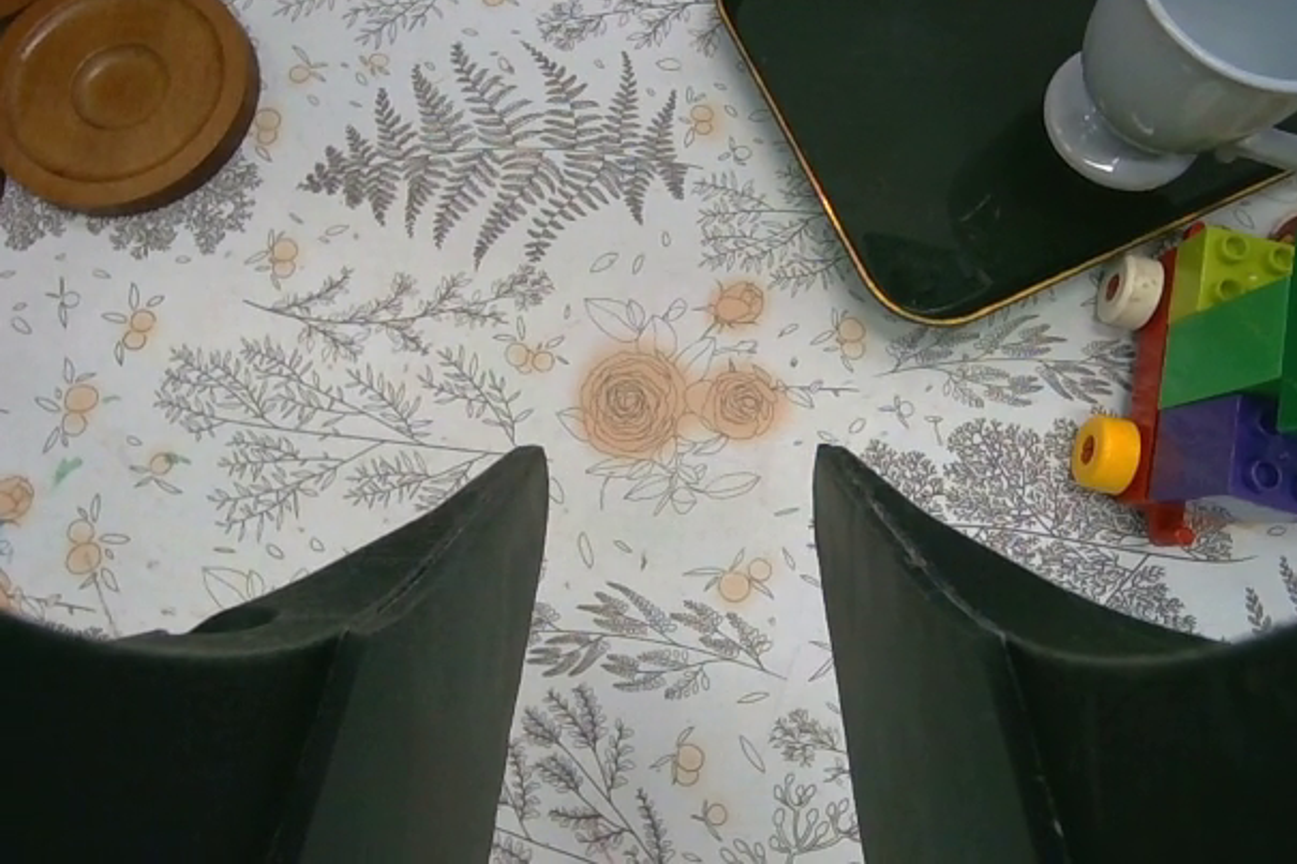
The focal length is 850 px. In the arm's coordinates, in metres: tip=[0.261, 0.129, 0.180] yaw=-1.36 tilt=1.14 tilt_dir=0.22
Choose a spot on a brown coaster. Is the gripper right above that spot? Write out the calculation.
Brown coaster: pixel (125, 69)
Where the gripper would land: (694, 532)
Offset right in the picture ≈ -0.237 m
Offset up in the picture ≈ 0.188 m
Picture right, in the arm's axes = (cos(yaw), sin(yaw)) = (cos(-1.36), sin(-1.36)) = (0.209, -0.978)
Picture up, in the arm's axes = (-sin(yaw), cos(yaw)) = (0.978, 0.209)
Move = offset right × picture right + offset up × picture up = -0.237 × (0.209, -0.978) + 0.188 × (0.978, 0.209) = (0.134, 0.271) m
Target = tip + move = (0.261, 0.129) + (0.134, 0.271) = (0.395, 0.400) m
Distance to move = √(0.134² + 0.271²) = 0.302 m
Lined up (within 0.02 m)? 0.302 ≥ 0.02, so no
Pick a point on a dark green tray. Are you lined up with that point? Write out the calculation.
Dark green tray: pixel (903, 18)
Where the gripper would land: (694, 532)
Offset right in the picture ≈ 0.090 m
Offset up in the picture ≈ 0.213 m
Picture right, in the arm's axes = (cos(yaw), sin(yaw)) = (cos(-1.36), sin(-1.36)) = (0.209, -0.978)
Picture up, in the arm's axes = (-sin(yaw), cos(yaw)) = (0.978, 0.209)
Move = offset right × picture right + offset up × picture up = 0.090 × (0.209, -0.978) + 0.213 × (0.978, 0.209) = (0.227, -0.044) m
Target = tip + move = (0.261, 0.129) + (0.227, -0.044) = (0.488, 0.085) m
Distance to move = √(0.227² + (-0.044)²) = 0.231 m
Lined up (within 0.02 m)? 0.231 ≥ 0.02, so no
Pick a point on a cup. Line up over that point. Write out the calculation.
Cup: pixel (1231, 18)
Where the gripper would land: (694, 532)
Offset right in the picture ≈ 0.184 m
Offset up in the picture ≈ 0.165 m
Picture right, in the arm's axes = (cos(yaw), sin(yaw)) = (cos(-1.36), sin(-1.36)) = (0.209, -0.978)
Picture up, in the arm's axes = (-sin(yaw), cos(yaw)) = (0.978, 0.209)
Move = offset right × picture right + offset up × picture up = 0.184 × (0.209, -0.978) + 0.165 × (0.978, 0.209) = (0.200, -0.145) m
Target = tip + move = (0.261, 0.129) + (0.200, -0.145) = (0.461, -0.016) m
Distance to move = √(0.200² + (-0.145)²) = 0.247 m
Already lined up (within 0.02 m)? 0.247 ≥ 0.02, so no
